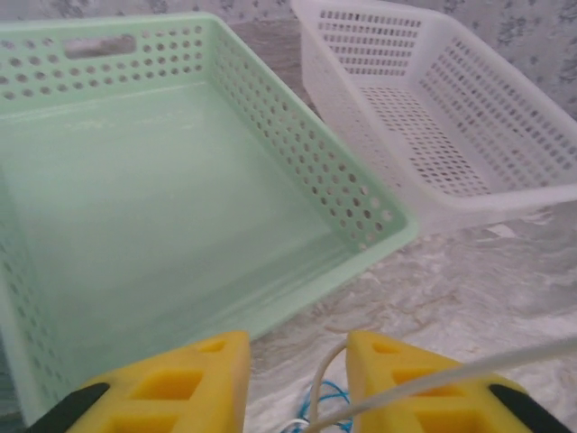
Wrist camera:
(1) the camera and the point at (483, 317) less than 7 inches apart?
Solution: Nope
(2) Determine whether the green basket near (306, 126) or the point at (9, 313) is closer to the camera.
Solution: The point at (9, 313)
(3) The green basket near (306, 126) to the point at (51, 304), how far (inches)? No need to be exact.
Solution: 10 inches
(4) For this image, determine the depth of the point at (489, 198). Report lengths in inches. No need to be exact.
Solution: 11 inches
(5) How far into the scene is the point at (384, 163), counting from the camera (inches)? No need to be exact.
Solution: 12 inches
(6) What's the distance to the point at (124, 370) from the camera position (inches)? No need to be exact.
Solution: 3 inches
(7) So how far is the point at (4, 253) from the point at (124, 370) (inches)? No need to be exact.
Solution: 7 inches
